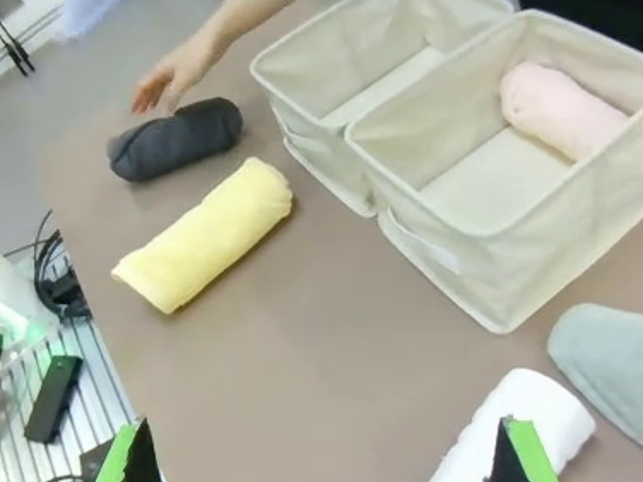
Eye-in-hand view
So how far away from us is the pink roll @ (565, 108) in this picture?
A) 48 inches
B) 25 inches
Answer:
B
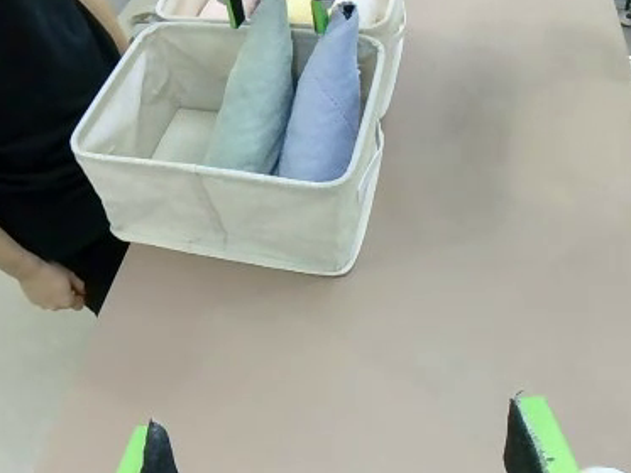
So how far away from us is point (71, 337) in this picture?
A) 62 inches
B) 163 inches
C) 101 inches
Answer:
A
